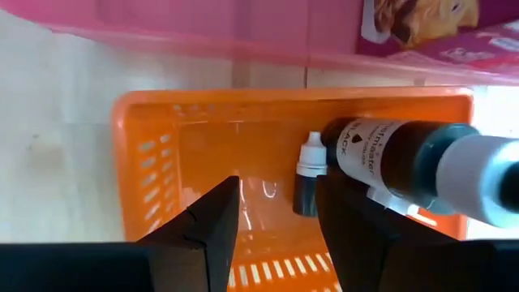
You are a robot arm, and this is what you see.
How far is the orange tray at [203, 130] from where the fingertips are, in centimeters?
6.2
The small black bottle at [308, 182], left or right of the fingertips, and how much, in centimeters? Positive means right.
+1.8
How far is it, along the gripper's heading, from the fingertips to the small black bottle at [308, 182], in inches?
1.4
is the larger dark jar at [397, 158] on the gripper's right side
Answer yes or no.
yes
